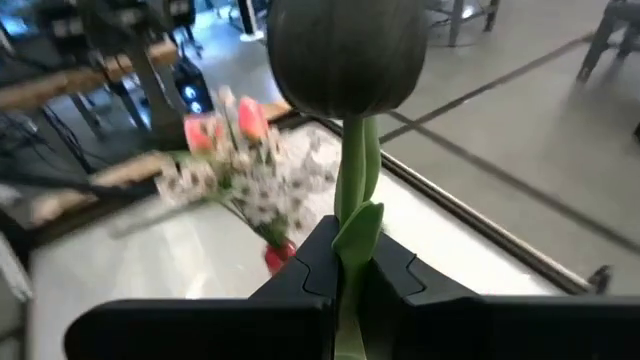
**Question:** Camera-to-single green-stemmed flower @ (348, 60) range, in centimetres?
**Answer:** 6.9

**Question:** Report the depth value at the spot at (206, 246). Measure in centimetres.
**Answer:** 65.4

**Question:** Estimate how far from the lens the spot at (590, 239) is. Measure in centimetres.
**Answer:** 155.6

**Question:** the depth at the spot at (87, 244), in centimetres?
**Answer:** 69.7

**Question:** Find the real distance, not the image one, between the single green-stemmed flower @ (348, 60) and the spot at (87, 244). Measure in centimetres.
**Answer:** 82.7

